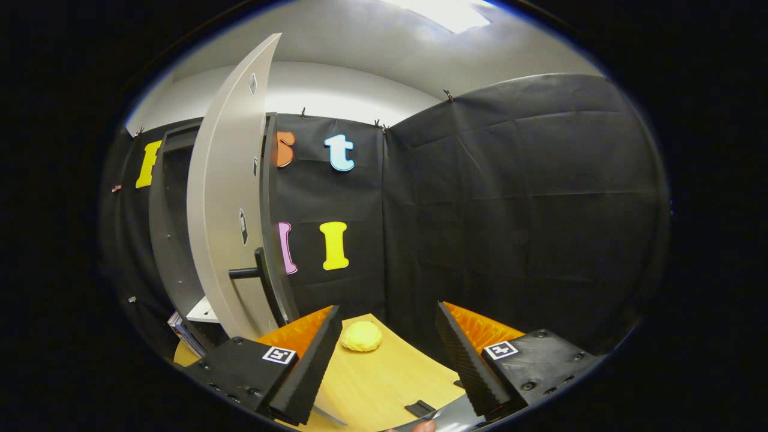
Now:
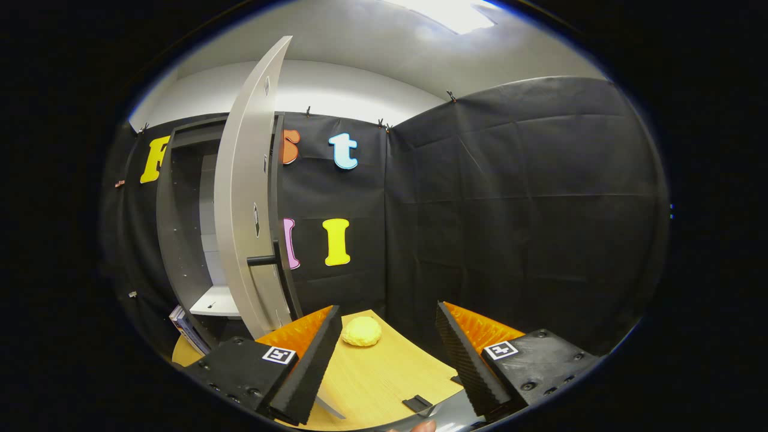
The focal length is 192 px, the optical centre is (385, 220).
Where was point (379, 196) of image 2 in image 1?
[376, 198]
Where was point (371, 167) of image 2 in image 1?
[367, 169]
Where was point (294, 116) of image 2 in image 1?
[289, 118]
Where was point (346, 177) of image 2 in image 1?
[343, 179]
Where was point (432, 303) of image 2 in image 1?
[432, 304]
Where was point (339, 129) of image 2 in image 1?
[334, 130]
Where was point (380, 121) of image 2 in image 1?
[377, 122]
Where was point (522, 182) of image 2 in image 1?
[522, 181]
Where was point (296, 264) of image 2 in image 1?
[293, 269]
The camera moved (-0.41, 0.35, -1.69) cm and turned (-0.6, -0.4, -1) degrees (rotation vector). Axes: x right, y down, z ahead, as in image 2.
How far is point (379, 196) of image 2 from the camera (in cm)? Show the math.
Match in image 1: (376, 198)
Lens distortion: small
Without the rotation = (376, 198) rotated by (0.6, 0.4, 1) degrees = (378, 196)
Disparity in x = 378 − 379 = -1 px, too small to triangulate
Depth ≈ 115.6 cm
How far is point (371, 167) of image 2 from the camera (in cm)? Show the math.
Match in image 1: (367, 169)
Lens distortion: too large to triangulate
Depth ≈ 111.3 cm
